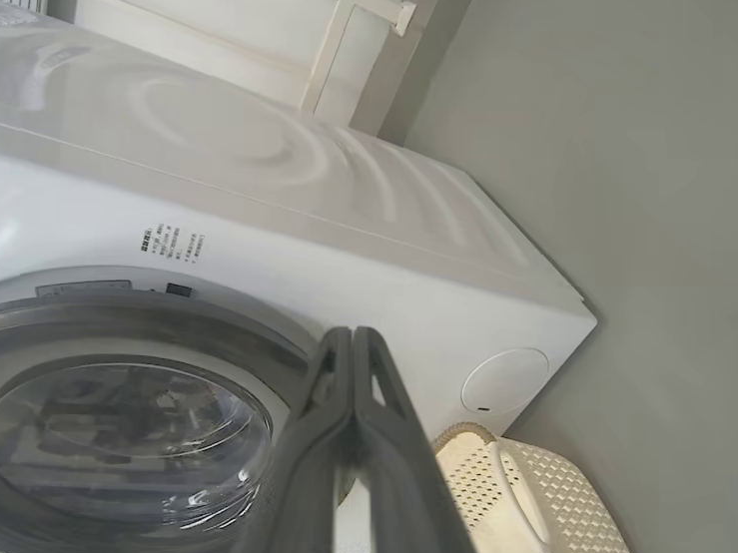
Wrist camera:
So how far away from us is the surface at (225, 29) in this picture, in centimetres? Roughly 118.8 cm.
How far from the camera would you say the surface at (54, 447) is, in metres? Roughly 0.494 m.
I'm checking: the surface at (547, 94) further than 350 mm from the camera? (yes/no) Yes.
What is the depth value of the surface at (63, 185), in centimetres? Roughly 36.8 cm.
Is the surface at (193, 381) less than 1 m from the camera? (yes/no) Yes.
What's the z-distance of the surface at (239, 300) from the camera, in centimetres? Roughly 44.5 cm.
